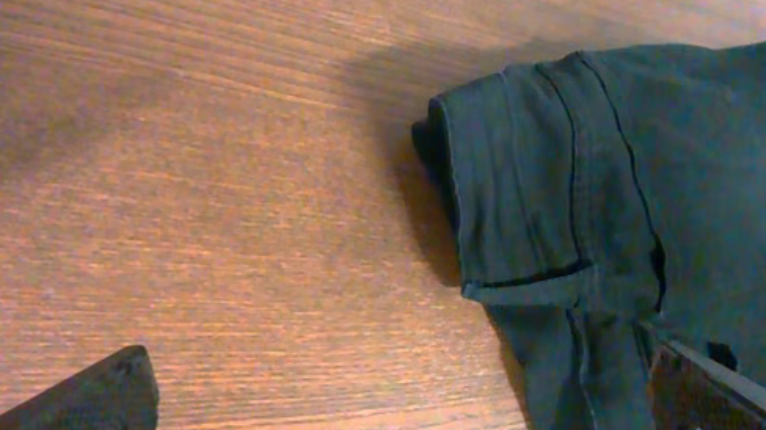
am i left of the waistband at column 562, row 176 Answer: Yes
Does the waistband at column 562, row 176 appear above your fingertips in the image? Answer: Yes
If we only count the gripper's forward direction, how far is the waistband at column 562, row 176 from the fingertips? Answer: About 172 mm
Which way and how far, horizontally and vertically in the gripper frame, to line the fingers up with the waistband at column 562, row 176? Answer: Right: 82 mm, then down: 38 mm
